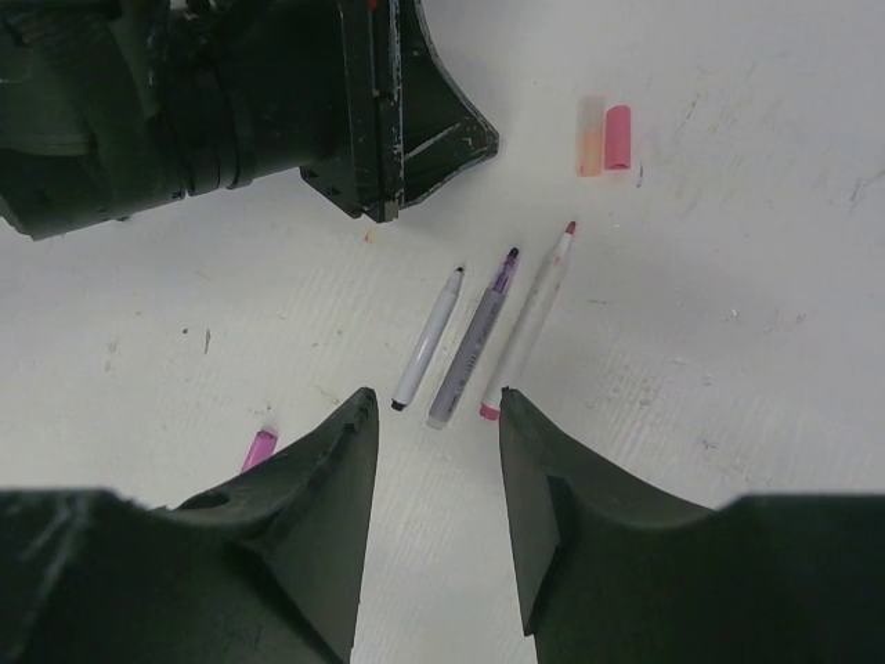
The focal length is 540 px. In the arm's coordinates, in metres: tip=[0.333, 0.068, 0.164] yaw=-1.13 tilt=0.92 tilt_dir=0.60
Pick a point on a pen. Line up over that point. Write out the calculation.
Pen: at (474, 339)
Where the gripper would land: (494, 374)
Gap right in the image ≈ -0.009 m
Gap up in the image ≈ 0.018 m
Image right, in the arm's axes = (cos(yaw), sin(yaw)) = (cos(-1.13), sin(-1.13)) = (0.427, -0.904)
Image up, in the arm's axes = (-sin(yaw), cos(yaw)) = (0.904, 0.427)
Move = gap right × image right + gap up × image up = -0.009 × (0.427, -0.904) + 0.018 × (0.904, 0.427) = (0.012, 0.016) m
New position = tip + move = (0.333, 0.068) + (0.012, 0.016) = (0.345, 0.084) m
Length of the move = √(0.012² + 0.016²) = 0.02000 m
Already lined up (within 0.02 m)? 0.02000 ≥ 0.02, so no
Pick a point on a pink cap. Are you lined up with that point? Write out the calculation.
Pink cap: at (618, 134)
Where the gripper would land: (494, 374)
Gap right in the image ≈ 0.064 m
Gap up in the image ≈ 0.121 m
Image right, in the arm's axes = (cos(yaw), sin(yaw)) = (cos(-1.13), sin(-1.13)) = (0.427, -0.904)
Image up, in the arm's axes = (-sin(yaw), cos(yaw)) = (0.904, 0.427)
Move = gap right × image right + gap up × image up = 0.064 × (0.427, -0.904) + 0.121 × (0.904, 0.427) = (0.137, -0.006) m
New position = tip + move = (0.333, 0.068) + (0.137, -0.006) = (0.470, 0.062) m
Length of the move = √(0.137² + (-0.006)²) = 0.137 m
Lined up (within 0.02 m)? 0.137 ≥ 0.02, so no
